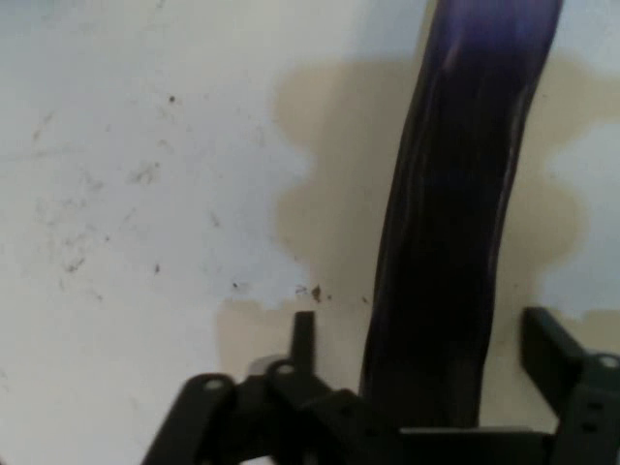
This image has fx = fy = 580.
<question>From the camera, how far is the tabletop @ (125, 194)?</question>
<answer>Its depth is about 21.0 centimetres.</answer>
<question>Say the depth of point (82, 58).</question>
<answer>19.6 centimetres or so.</answer>
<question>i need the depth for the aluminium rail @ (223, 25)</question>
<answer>This photo doesn't show any aluminium rail.</answer>
